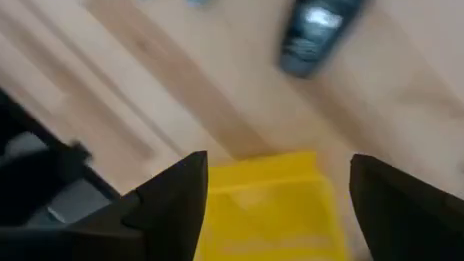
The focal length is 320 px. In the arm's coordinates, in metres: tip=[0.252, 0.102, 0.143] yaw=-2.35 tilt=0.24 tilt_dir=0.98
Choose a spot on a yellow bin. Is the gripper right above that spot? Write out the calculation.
Yellow bin: at (271, 245)
Where the gripper would land: (305, 69)
Error right in the picture ≈ -0.021 m
Error up in the picture ≈ -0.185 m
Picture right, in the arm's axes = (cos(yaw), sin(yaw)) = (cos(-2.35), sin(-2.35)) = (-0.703, -0.711)
Picture up, in the arm's axes = (-sin(yaw), cos(yaw)) = (0.711, -0.703)
Move = error right × picture right + error up × picture up = -0.021 × (-0.703, -0.711) + (-0.185) × (0.711, -0.703) = (-0.117, 0.145) m
Target = tip + move = (0.252, 0.102) + (-0.117, 0.145) = (0.135, 0.247) m
Distance to move = √((-0.117)² + 0.145²) = 0.186 m
Lined up (within 0.02 m)? 0.186 ≥ 0.02, so no
